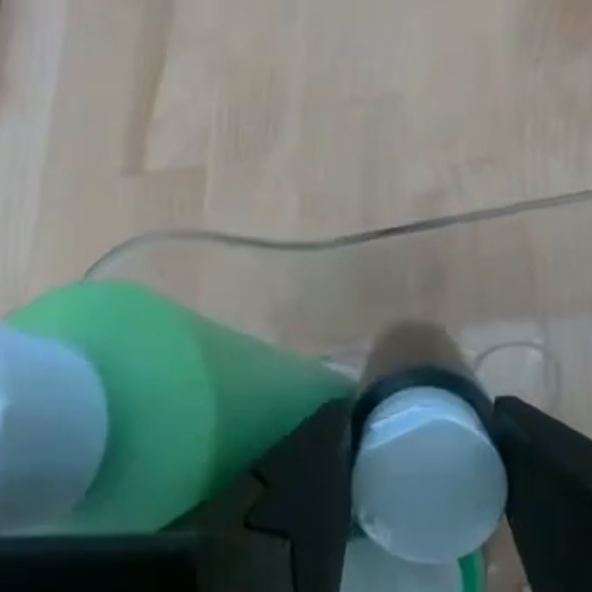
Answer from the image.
From the jaws, how far left or right is the green bottle near (138, 408)?
(1) 39 millimetres left
(2) 39 millimetres right
Answer: (1)
What distance is the green bottle near (138, 408) from the camera at?
(1) 33 millimetres
(2) 48 millimetres
(3) 71 millimetres
Answer: (3)
